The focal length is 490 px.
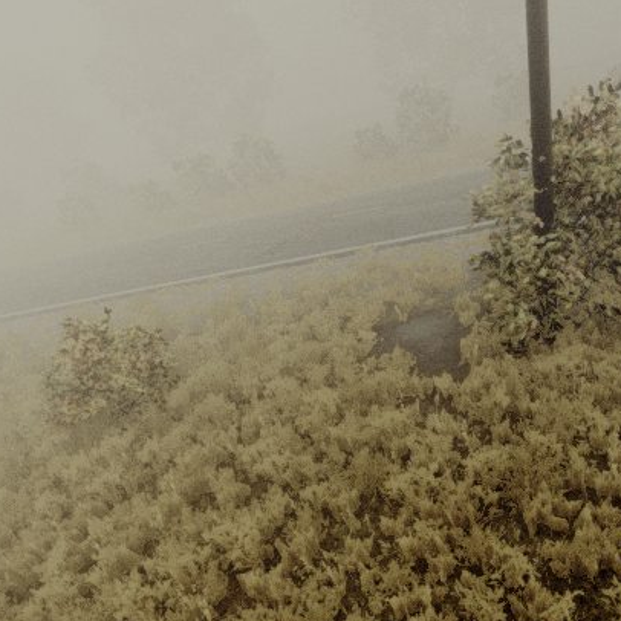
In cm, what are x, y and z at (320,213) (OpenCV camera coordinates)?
(44, -365, 1856)

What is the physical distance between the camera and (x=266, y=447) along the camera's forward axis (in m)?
6.95

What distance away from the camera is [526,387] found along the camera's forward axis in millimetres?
6468

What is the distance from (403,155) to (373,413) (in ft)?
83.0

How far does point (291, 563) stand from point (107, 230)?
23.2 meters

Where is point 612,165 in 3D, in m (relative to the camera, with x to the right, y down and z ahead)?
(3.99, -1.90, 6.18)

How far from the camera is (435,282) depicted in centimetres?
1048

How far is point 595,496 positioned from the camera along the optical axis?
524 cm

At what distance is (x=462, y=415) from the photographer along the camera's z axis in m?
7.06

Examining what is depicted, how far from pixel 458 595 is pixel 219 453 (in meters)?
3.99

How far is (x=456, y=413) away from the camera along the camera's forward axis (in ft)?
23.4

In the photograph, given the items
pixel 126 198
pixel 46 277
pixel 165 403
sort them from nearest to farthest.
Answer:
pixel 165 403 → pixel 46 277 → pixel 126 198

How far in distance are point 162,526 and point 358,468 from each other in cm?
262

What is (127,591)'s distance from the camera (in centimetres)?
507

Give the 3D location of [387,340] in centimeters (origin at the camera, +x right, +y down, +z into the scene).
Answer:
(157, 60, 964)

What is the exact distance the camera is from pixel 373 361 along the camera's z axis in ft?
29.3

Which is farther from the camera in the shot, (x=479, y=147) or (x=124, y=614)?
(x=479, y=147)

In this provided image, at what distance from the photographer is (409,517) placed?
551cm

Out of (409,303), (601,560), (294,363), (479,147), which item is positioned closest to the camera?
(601,560)

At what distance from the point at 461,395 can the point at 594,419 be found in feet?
5.88

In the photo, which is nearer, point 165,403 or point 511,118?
point 165,403

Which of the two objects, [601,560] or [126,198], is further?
[126,198]
